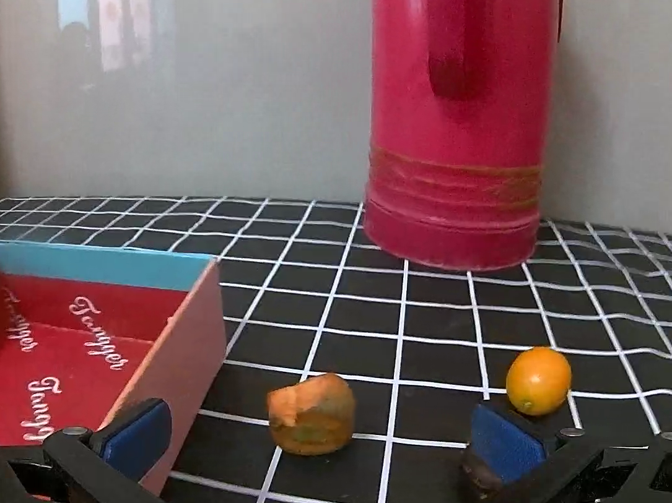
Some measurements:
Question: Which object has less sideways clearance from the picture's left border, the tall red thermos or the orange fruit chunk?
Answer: the orange fruit chunk

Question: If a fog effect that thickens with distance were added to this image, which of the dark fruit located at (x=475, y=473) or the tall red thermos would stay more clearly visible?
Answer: the dark fruit

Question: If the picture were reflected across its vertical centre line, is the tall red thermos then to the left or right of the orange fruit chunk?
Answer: left

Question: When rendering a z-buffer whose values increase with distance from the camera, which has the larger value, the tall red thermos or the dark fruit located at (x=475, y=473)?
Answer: the tall red thermos

